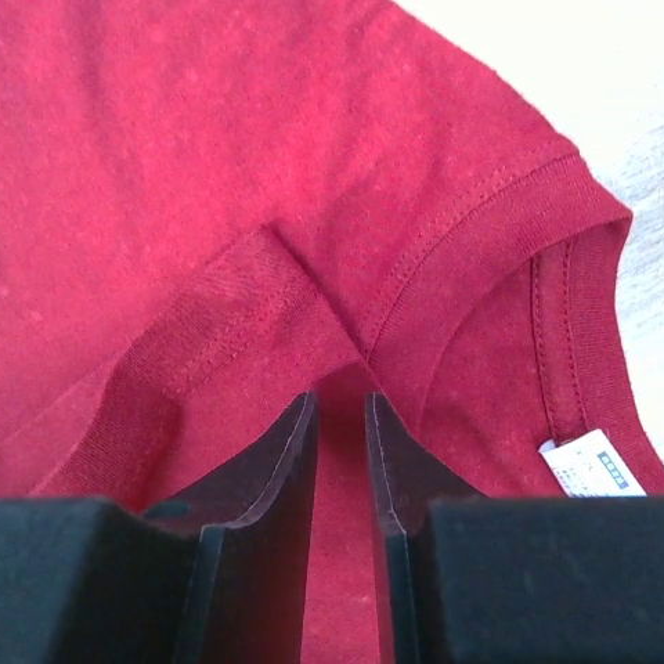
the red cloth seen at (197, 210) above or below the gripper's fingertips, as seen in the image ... Above
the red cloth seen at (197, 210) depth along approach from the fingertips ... 4.7 centimetres
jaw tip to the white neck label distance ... 7.0 centimetres
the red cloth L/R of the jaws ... Left
